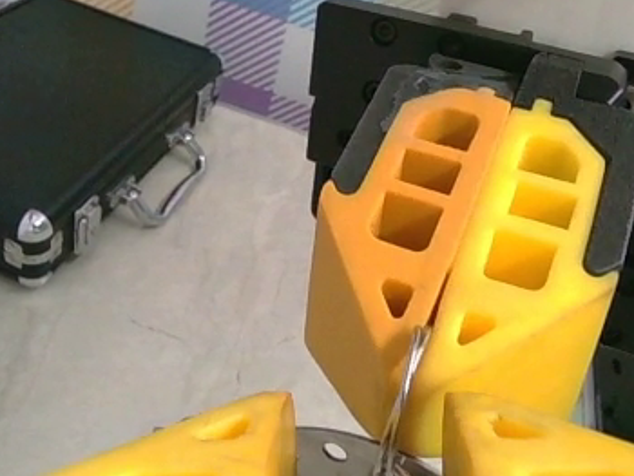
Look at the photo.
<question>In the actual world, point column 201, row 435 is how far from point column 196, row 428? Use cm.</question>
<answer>0.2 cm</answer>
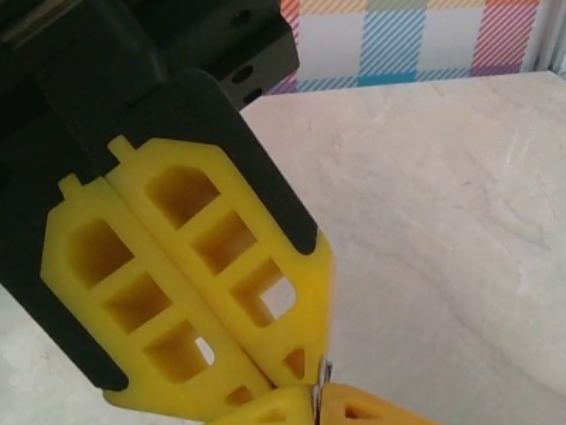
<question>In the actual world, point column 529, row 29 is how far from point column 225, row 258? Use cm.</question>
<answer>81.5 cm</answer>
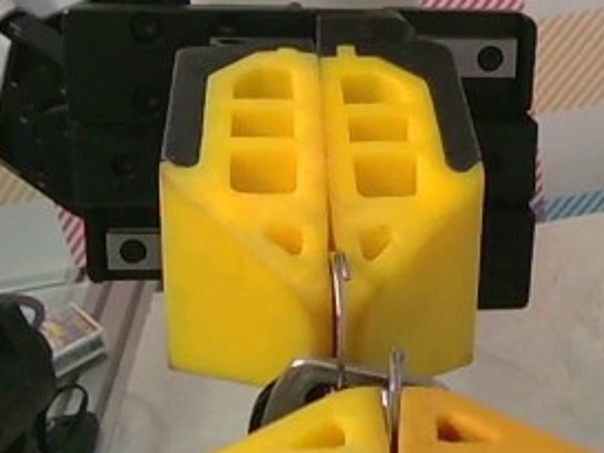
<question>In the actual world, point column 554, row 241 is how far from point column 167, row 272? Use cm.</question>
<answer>61.7 cm</answer>
